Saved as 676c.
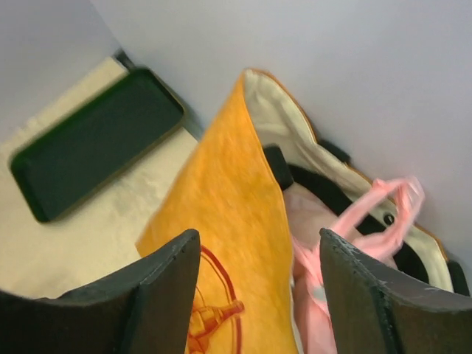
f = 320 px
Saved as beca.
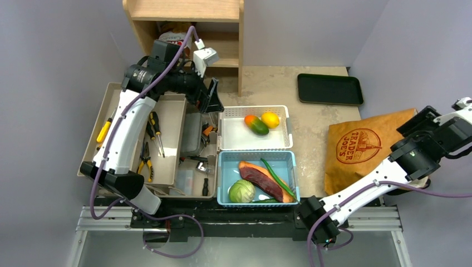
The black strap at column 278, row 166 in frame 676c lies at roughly 23.9 centimetres from the camera.
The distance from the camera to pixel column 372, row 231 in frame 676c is 31.1 centimetres.
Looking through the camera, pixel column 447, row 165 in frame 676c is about 21.8 centimetres away.
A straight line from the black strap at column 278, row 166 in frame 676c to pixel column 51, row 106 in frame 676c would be 62.1 centimetres long.
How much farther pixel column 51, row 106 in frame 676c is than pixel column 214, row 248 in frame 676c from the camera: 41.1 centimetres.
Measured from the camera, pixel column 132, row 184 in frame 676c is 57.6 centimetres away.
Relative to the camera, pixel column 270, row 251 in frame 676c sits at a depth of 23.3 centimetres.
